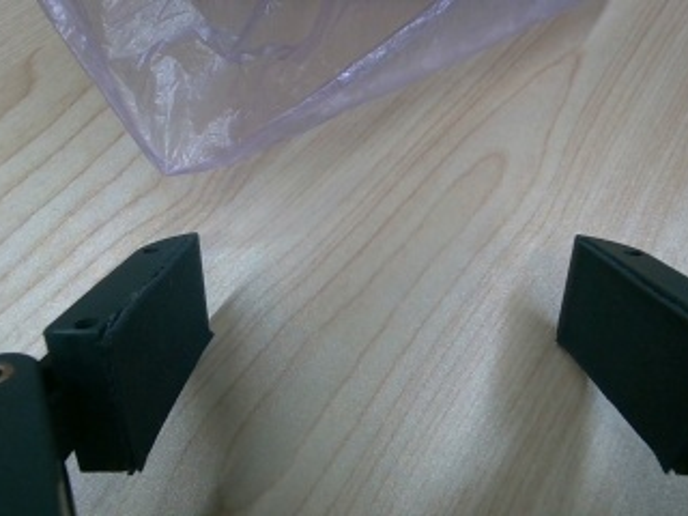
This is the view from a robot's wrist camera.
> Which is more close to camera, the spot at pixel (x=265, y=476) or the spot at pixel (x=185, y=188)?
Of the spot at pixel (x=185, y=188) and the spot at pixel (x=265, y=476), the one nearer the lens is the spot at pixel (x=265, y=476).
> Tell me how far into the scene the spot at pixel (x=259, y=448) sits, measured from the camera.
The camera is separated from the spot at pixel (x=259, y=448) by 3.6 inches.
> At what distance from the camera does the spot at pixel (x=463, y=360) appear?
The range from the camera to the spot at pixel (x=463, y=360) is 3.9 inches.
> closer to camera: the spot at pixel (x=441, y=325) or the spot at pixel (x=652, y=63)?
Between the spot at pixel (x=441, y=325) and the spot at pixel (x=652, y=63), the one more in the foreground is the spot at pixel (x=441, y=325).
